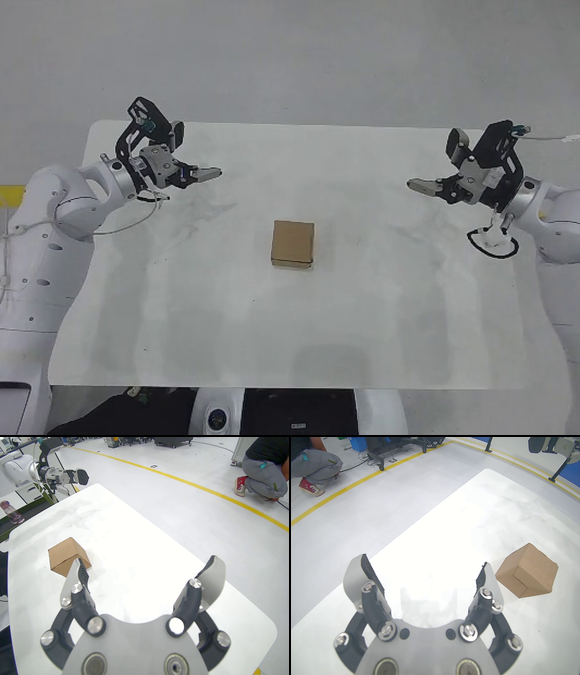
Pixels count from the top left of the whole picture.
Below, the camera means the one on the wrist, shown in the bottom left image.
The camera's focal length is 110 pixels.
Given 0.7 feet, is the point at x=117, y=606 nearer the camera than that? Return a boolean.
False
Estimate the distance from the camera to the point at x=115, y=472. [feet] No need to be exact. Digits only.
7
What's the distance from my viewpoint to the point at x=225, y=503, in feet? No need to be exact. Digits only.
5
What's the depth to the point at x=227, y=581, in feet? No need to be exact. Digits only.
3
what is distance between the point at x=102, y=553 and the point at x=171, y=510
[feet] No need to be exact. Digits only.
4
